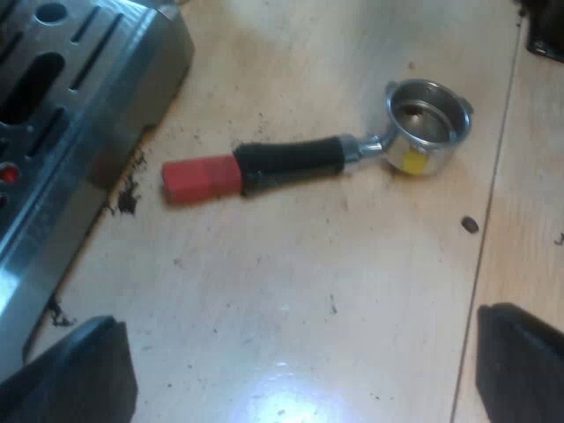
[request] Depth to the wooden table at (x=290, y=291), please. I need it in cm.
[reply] 33.1 cm.
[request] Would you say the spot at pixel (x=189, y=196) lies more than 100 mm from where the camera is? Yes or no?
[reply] Yes.
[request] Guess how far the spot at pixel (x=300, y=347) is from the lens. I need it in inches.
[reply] 12.4 in.
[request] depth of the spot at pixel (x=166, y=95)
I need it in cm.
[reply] 36.6 cm.
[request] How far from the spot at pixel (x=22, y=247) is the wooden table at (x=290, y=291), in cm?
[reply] 15.0 cm.
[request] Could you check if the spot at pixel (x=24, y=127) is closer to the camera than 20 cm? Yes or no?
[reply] No.
